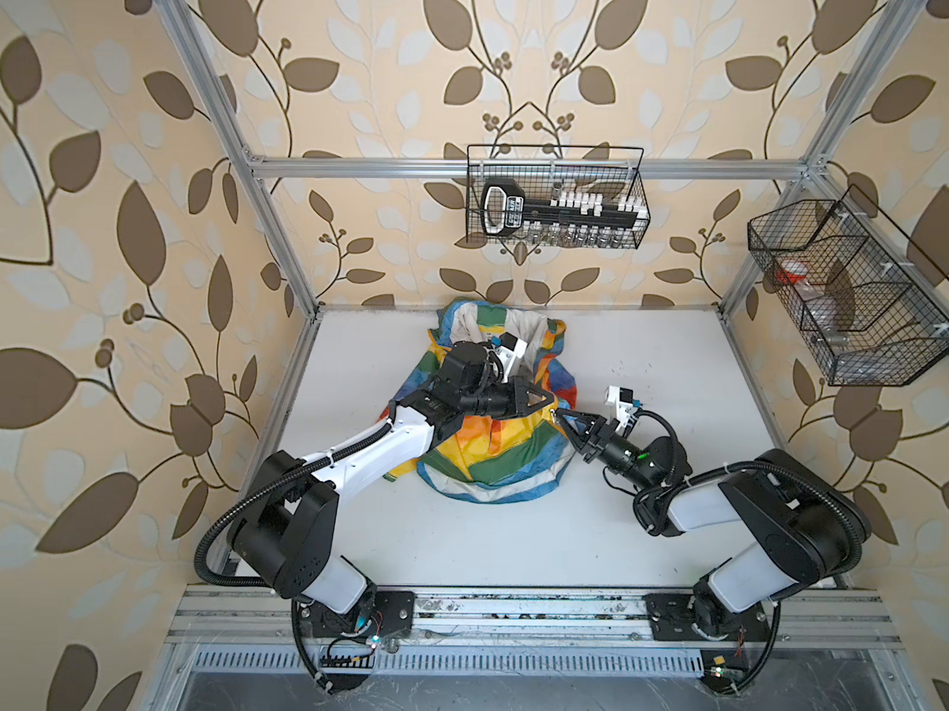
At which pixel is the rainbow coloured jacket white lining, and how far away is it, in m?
(525, 457), 0.924 m
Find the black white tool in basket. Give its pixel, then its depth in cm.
(505, 207), 84.4 cm
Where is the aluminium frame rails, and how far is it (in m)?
(831, 648), 0.761 m
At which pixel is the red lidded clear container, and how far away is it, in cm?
(794, 271), 81.9 cm
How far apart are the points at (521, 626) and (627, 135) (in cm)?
95.2
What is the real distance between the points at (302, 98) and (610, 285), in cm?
83.4
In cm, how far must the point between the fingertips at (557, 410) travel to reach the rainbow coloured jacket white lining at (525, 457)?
18.3
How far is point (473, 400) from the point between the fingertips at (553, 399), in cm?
16.7
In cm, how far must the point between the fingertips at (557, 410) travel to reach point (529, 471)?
18.5
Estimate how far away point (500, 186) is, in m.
0.810
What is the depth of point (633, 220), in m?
0.848
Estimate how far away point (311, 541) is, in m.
0.437
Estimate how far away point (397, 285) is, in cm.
120.3
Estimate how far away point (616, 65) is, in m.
0.795
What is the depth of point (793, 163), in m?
0.925
